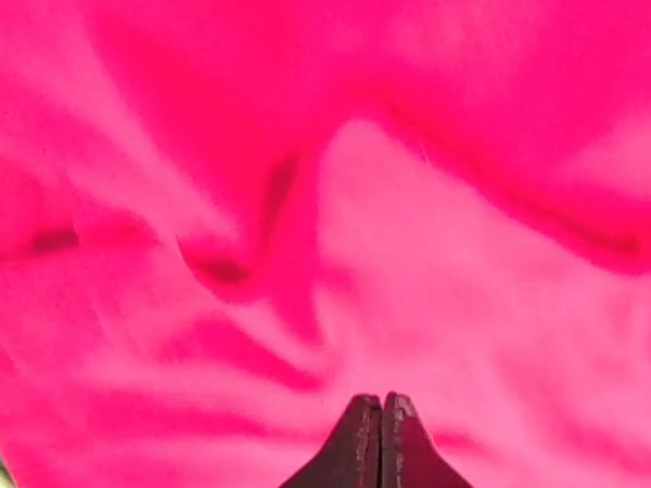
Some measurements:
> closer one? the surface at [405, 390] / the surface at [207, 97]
the surface at [207, 97]
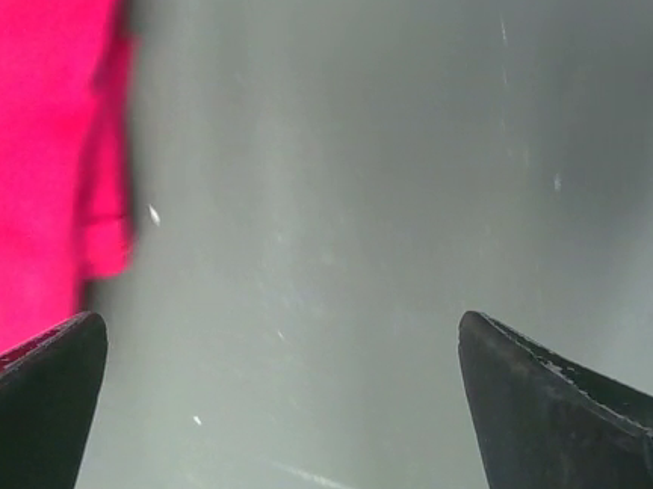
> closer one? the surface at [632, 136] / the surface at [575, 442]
the surface at [575, 442]
